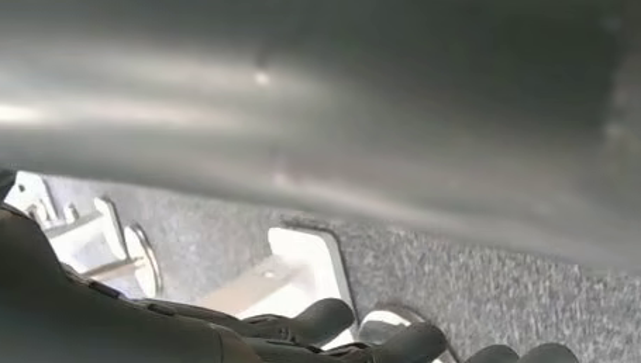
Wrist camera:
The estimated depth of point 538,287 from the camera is 34.3 in.
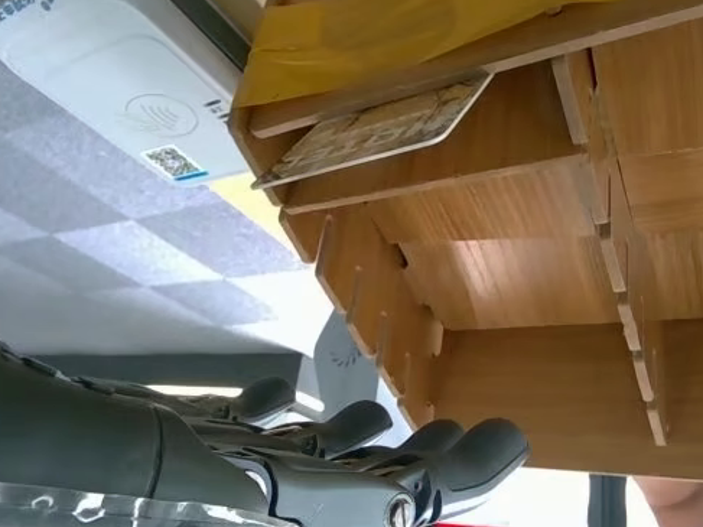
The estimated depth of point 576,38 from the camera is 5.2 in.
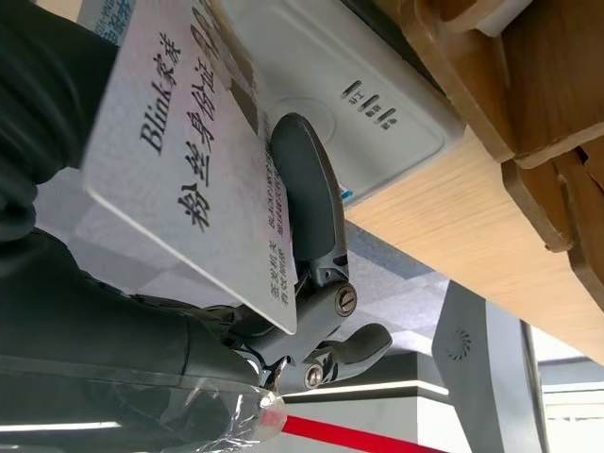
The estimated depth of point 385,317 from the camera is 93.2 in.
